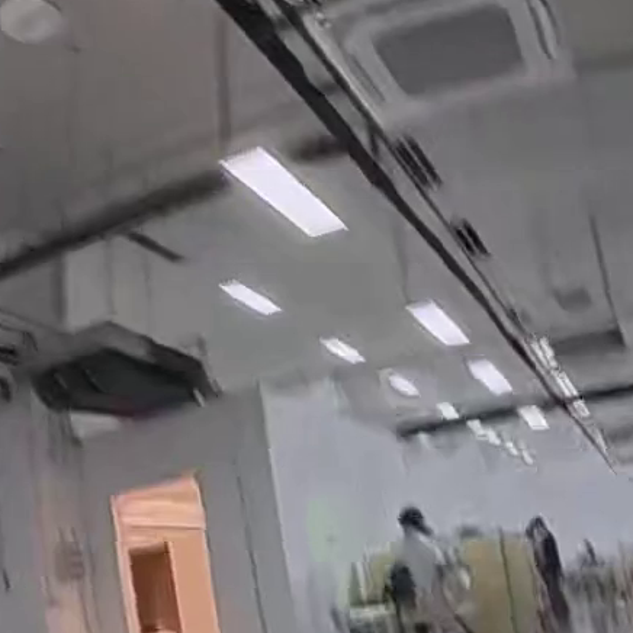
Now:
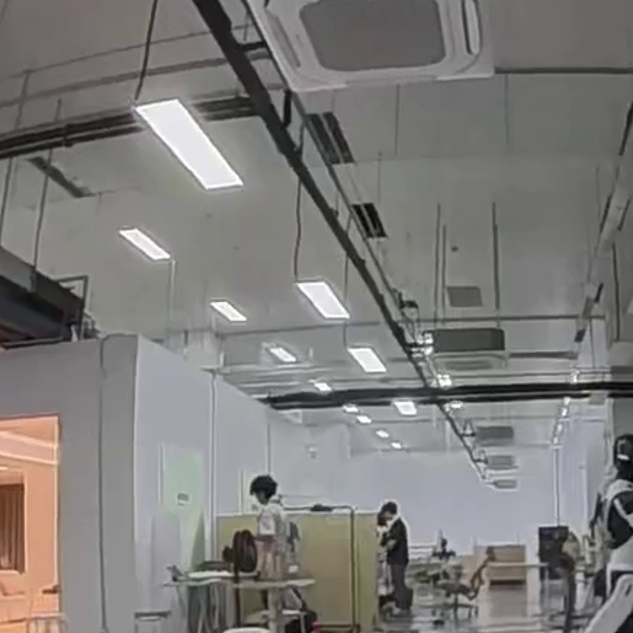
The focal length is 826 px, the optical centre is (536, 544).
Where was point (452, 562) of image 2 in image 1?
[602, 567]
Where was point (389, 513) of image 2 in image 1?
[537, 526]
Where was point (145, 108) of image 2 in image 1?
[233, 164]
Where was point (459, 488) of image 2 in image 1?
[600, 491]
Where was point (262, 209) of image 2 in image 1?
[364, 246]
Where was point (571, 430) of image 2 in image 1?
out of view
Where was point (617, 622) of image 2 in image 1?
out of view
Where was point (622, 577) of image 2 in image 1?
out of view
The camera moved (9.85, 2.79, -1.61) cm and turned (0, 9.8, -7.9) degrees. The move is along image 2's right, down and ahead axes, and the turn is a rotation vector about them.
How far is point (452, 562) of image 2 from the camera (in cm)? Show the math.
In image 1: (602, 567)
Lens distortion: small
Without the rotation = (602, 567) rotated by (0, -9.8, 7.9) degrees = (457, 566)
Parallax in x = 457 − 452 = 5 px, too small to triangulate
Depth ≈ 789.1 cm
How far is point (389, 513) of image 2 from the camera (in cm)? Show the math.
In image 1: (537, 526)
Lens distortion: small
Without the rotation = (537, 526) rotated by (0, -9.8, 7.9) degrees = (397, 516)
Parallax in x = 397 − 389 = 8 px, too small to triangulate
Depth ≈ 785.1 cm
